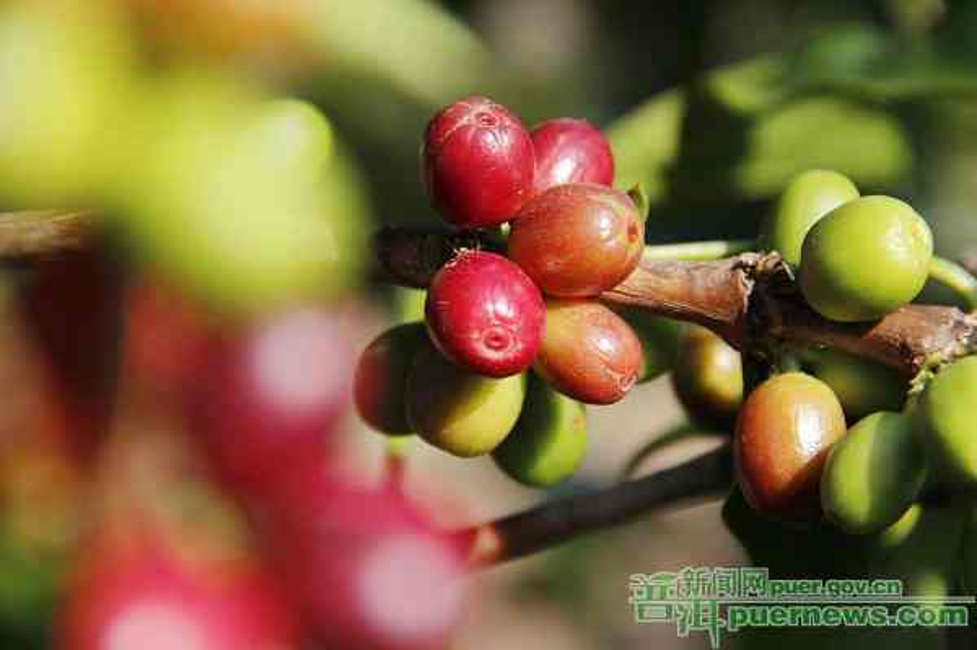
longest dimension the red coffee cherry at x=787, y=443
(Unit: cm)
1.5 cm
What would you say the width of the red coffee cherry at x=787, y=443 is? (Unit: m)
0.010 m
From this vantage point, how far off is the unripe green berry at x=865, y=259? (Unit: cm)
18.5 cm
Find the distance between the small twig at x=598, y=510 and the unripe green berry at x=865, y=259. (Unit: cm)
6.4 cm
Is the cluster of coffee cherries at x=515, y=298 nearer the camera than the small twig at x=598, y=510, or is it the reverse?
the cluster of coffee cherries
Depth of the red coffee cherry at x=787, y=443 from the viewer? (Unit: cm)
19.0 cm
